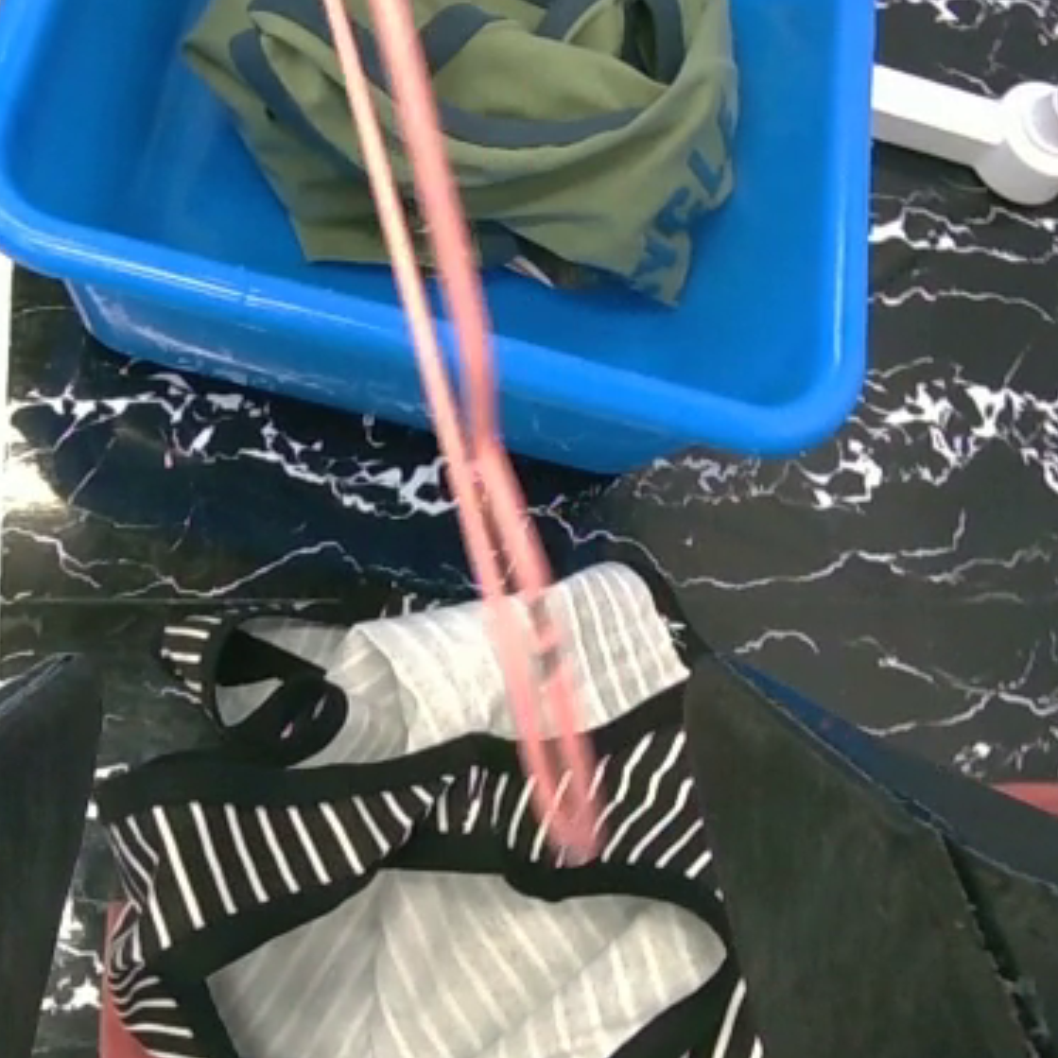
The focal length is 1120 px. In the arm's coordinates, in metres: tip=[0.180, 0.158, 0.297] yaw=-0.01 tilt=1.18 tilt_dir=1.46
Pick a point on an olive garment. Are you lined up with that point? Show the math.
Olive garment: pixel (477, 75)
Where the gripper would land if lowered vertically: (254, 790)
Offset right in the picture: about 0.082 m
Offset up in the picture: about 0.277 m
Picture right, in the arm's axes = (cos(yaw), sin(yaw)) = (cos(-0.01), sin(-0.01)) = (1.000, -0.010)
Picture up, in the arm's axes = (-sin(yaw), cos(yaw)) = (0.010, 1.000)
Move = offset right * picture right + offset up * picture up = 0.082 * (1.000, -0.010) + 0.277 * (0.010, 1.000) = (0.085, 0.276) m
New position = tip + move = (0.180, 0.158) + (0.085, 0.276) = (0.265, 0.434) m
Length of the move = sqrt(0.085^2 + 0.276^2) = 0.289 m
Lined up (within 0.02 m)? 0.289 >= 0.02, so no
